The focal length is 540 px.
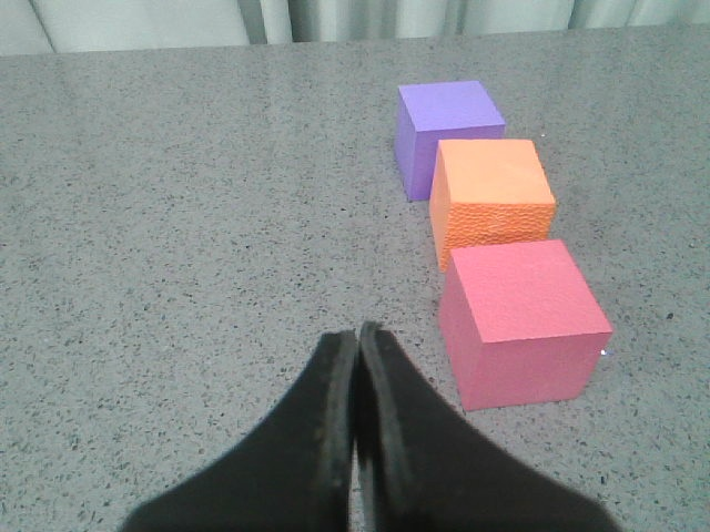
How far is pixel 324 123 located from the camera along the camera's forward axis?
0.470 metres

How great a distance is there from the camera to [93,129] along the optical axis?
46.3 centimetres

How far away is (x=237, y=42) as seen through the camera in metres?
0.580

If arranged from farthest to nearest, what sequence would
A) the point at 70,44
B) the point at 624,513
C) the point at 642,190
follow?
the point at 70,44, the point at 642,190, the point at 624,513

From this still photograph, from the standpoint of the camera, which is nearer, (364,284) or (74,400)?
(74,400)

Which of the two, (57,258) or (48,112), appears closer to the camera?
(57,258)

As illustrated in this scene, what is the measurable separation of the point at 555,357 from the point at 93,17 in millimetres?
539

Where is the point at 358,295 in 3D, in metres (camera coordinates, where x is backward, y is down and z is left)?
(-0.331, 0.033, -0.002)

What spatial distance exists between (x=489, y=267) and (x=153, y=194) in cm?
25.7

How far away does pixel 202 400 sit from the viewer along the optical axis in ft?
0.920

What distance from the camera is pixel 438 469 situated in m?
0.067

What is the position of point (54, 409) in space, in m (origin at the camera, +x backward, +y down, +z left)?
(-0.277, 0.085, 0.152)

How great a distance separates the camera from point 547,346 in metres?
0.243

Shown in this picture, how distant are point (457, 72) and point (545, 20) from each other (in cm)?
15.2

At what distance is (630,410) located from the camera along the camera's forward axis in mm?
277

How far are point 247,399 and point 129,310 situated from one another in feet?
0.319

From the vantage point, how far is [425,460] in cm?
6.9

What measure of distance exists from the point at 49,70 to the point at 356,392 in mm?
559

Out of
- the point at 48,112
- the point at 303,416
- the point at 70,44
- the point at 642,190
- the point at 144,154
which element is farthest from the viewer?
the point at 70,44

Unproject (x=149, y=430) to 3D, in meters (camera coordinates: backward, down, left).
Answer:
(-0.269, 0.093, 0.101)

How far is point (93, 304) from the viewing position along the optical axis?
326mm

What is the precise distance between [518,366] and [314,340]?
11.3 centimetres
